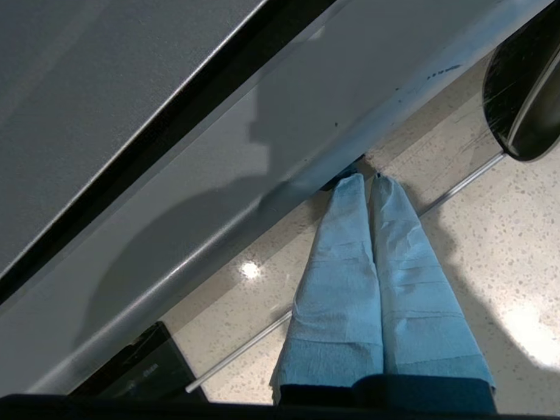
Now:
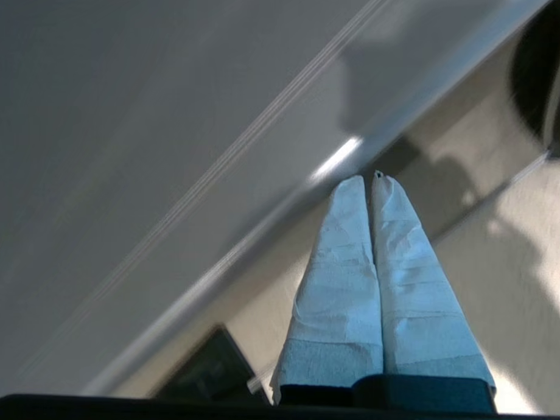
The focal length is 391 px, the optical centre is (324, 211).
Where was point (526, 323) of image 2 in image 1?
[472, 297]
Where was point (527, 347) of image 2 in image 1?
[472, 320]
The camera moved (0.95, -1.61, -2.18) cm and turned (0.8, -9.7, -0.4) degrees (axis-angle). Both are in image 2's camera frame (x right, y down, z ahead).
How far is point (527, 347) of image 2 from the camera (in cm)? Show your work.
In image 1: (472, 320)
Lens distortion: small
Without the rotation = (472, 320) rotated by (-0.8, 9.7, 0.4) degrees = (554, 337)
Disparity in x = 554 − 527 = 27 px
Pixels from centre = 554 − 324 = 230 px
Depth = (focal length × move right − pixels from centre × move ahead) ÷ disparity = (391 × 0.95 − 230 × (-2.18)) ÷ 27 = (371.45 − (-501.4)) ÷ 27 = 872.85 ÷ 27 = 32.3 cm
